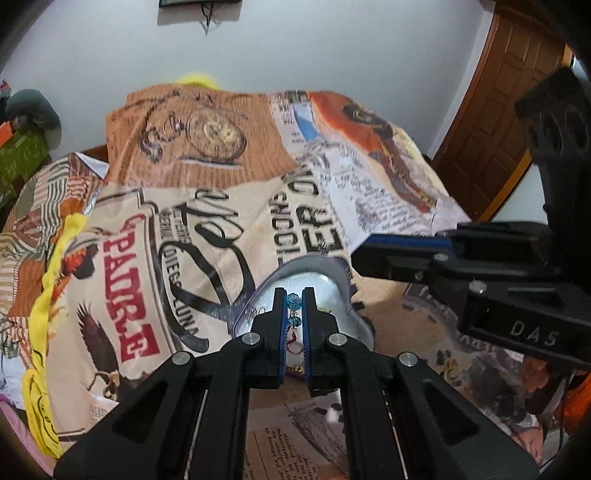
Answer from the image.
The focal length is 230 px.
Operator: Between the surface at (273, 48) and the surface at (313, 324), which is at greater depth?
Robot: the surface at (273, 48)
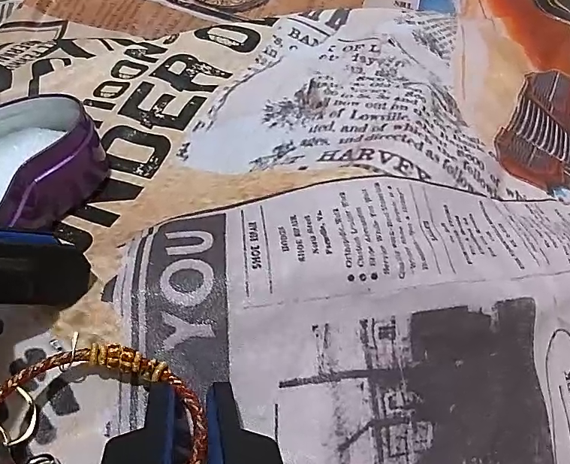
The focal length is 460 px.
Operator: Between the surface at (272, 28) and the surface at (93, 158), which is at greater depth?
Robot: the surface at (272, 28)
